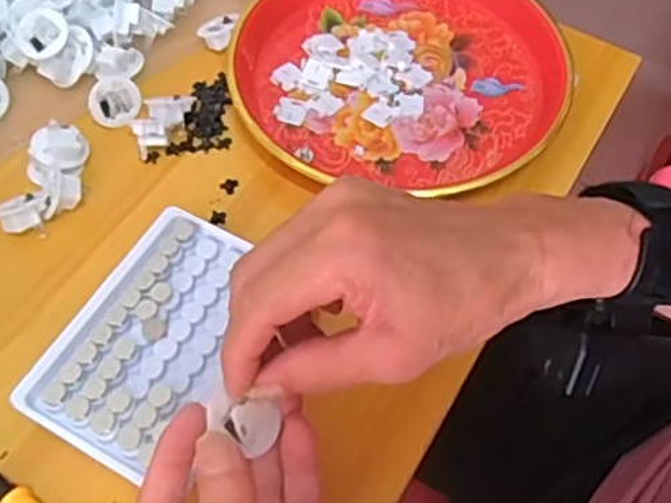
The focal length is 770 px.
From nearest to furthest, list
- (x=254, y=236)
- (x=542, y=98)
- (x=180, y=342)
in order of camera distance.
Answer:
(x=180, y=342) < (x=254, y=236) < (x=542, y=98)

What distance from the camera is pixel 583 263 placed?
12.41 inches

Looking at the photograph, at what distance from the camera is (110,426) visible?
0.37 metres

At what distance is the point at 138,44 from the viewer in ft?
1.66

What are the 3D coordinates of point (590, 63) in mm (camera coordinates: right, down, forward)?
(179, -133, 521)

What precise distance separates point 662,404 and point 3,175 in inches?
16.36

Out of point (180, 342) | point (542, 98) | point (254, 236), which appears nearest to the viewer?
point (180, 342)

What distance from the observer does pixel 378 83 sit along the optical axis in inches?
19.88

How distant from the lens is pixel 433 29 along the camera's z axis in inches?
21.08

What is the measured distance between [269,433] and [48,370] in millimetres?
127

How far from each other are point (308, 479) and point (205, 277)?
13.1 centimetres

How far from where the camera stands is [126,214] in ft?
1.52

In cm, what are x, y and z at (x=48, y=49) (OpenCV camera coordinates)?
(-17.6, -12.6, 47.1)

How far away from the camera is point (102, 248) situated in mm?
455

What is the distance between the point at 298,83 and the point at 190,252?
0.15 meters

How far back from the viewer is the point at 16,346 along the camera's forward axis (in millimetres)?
426

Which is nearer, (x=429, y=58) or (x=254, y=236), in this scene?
(x=254, y=236)

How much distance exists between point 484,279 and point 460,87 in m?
0.25

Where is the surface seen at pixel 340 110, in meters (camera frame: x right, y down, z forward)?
(0.004, -0.093, 0.495)

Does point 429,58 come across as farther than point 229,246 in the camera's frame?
Yes

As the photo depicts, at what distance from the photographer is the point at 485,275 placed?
298mm

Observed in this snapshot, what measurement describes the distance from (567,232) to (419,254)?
0.07 m
